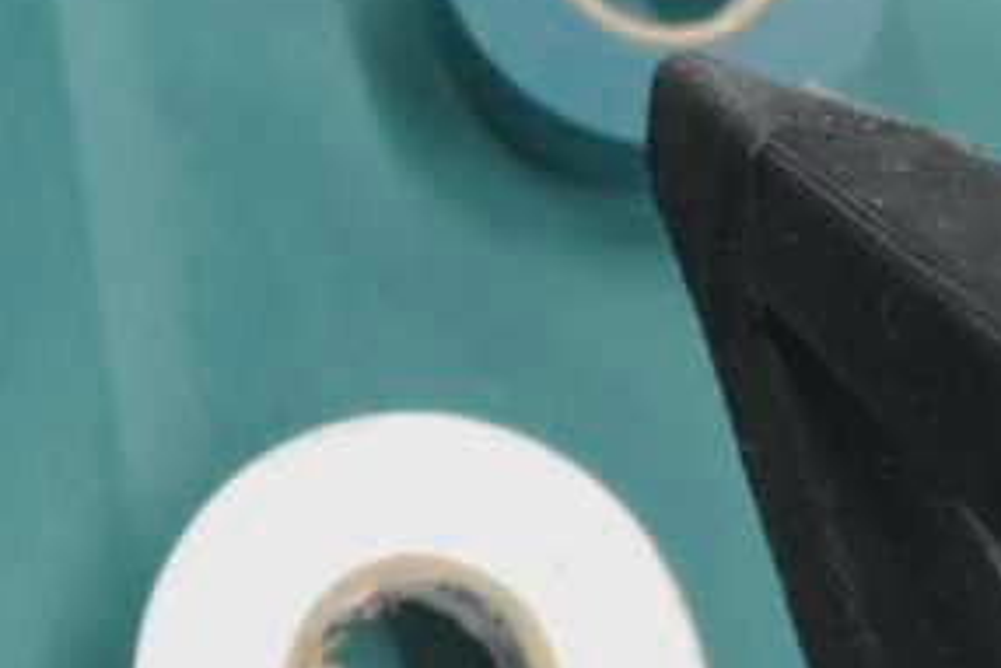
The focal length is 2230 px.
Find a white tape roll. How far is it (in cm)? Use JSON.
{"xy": [449, 512], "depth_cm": 30.4}
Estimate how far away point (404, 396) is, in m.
0.330
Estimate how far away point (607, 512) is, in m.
0.305
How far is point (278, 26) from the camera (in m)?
0.357
